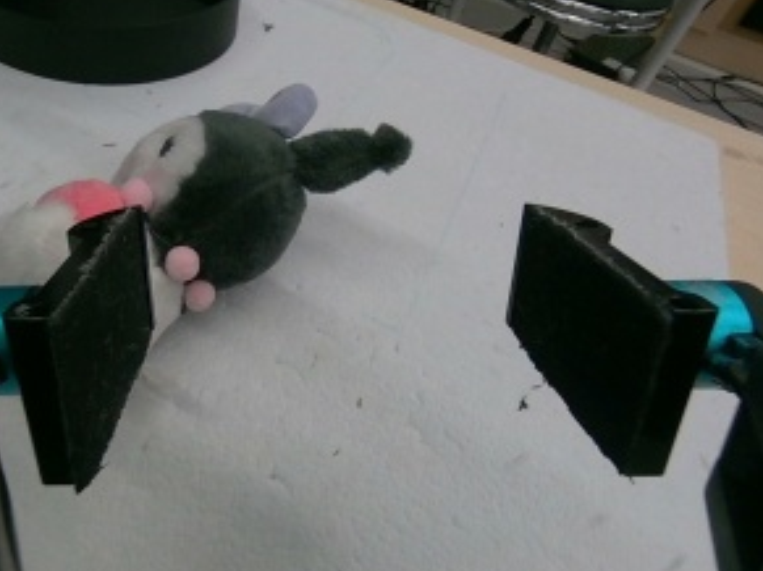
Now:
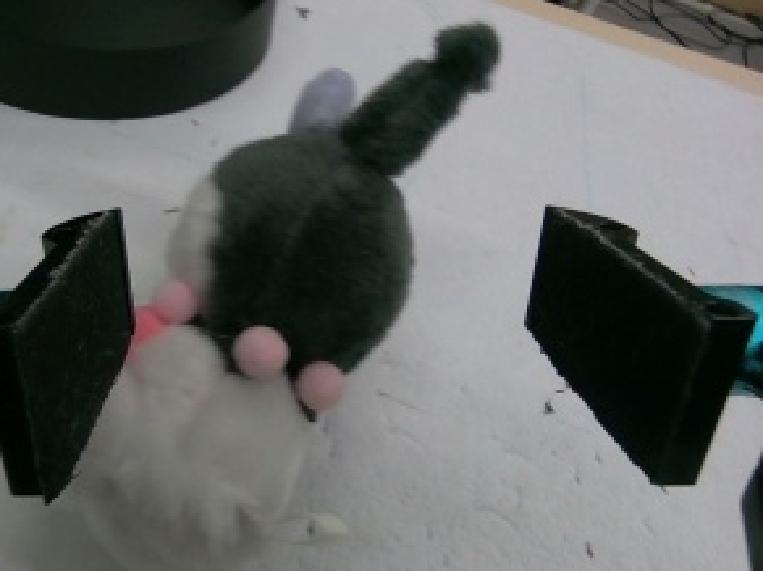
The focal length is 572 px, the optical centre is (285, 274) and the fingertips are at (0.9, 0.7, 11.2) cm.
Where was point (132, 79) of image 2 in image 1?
[100, 53]
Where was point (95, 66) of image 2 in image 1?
[71, 39]
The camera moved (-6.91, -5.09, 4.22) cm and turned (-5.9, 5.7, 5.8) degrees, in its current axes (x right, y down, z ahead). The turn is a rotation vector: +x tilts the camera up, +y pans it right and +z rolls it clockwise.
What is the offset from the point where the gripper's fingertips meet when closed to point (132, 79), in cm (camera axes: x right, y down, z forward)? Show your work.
Same point in image 1: (100, 53)
Lens distortion: small
Corrected for the turn = (100, 53) rotated by (5.9, -5.7, -5.8) degrees = (-2, -4)
Shift in x = -2 - 132 = -134 px
Pixels from centre = -2 - 285 = -287 px
Depth = (focal length * move right - pixels from centre * move ahead) / shift = (572 * (-6.91) - (-287) * 4.22) / (-134) = (-3952.52 - (-1211.14)) / (-134) = -2741.38 / (-134) = 20.5 cm
Right of the camera = (x - centre x) * depth / focal length = (132 - 285) * 20.5 / 572 = -5.5 cm
Down from the camera = (y - centre y) * depth / focal length = (79 - 274) * 20.5 / 572 = -7.0 cm
From the fingertips = (right, down, depth) - fingertips = (-5.5, -7.0, 20.5) - (0.9, 0.7, 11.2) = (-6.4, -7.7, 9.3) cm
Between the fingers? no
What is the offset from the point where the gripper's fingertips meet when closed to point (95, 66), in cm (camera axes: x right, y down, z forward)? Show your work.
Same point in image 1: (71, 39)
Lens distortion: small
Corrected for the turn = (71, 39) rotated by (5.9, -5.7, -5.8) degrees = (-38, -18)
Shift in x = -38 - 95 = -133 px
Pixels from centre = -38 - 285 = -323 px
Depth = (focal length * move right - pixels from centre * move ahead) / shift = (572 * (-6.91) - (-323) * 4.22) / (-133) = (-3952.52 - (-1363.06)) / (-133) = -2589.46 / (-133) = 19.5 cm
Right of the camera = (x - centre x) * depth / focal length = (95 - 285) * 19.5 / 572 = -6.5 cm
Down from the camera = (y - centre y) * depth / focal length = (66 - 274) * 19.5 / 572 = -7.1 cm
From the fingertips = (right, down, depth) - fingertips = (-6.5, -7.1, 19.5) - (0.9, 0.7, 11.2) = (-7.4, -7.8, 8.3) cm
Between the fingers? no
